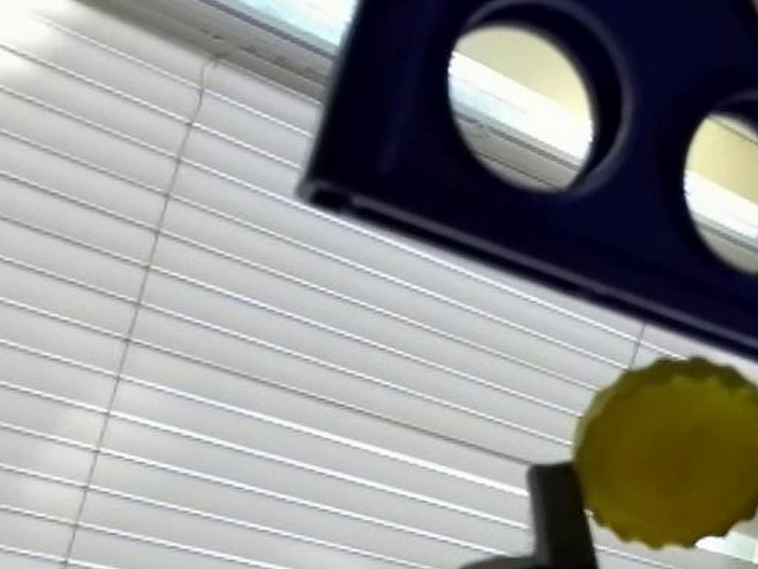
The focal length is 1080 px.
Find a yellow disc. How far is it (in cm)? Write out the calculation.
Location: (678, 436)
Endpoints: (648, 366), (705, 536)
Apparent size = sqrt((705 - 648)^2 + (536 - 366)^2) = 179 px
Physical size: about 2.7 cm
Depth = focal length * physical size / apparent size = 1080 * 2.7 / 179 = 16.3 cm
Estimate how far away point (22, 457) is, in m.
0.592
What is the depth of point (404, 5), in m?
0.132
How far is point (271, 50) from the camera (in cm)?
63.5
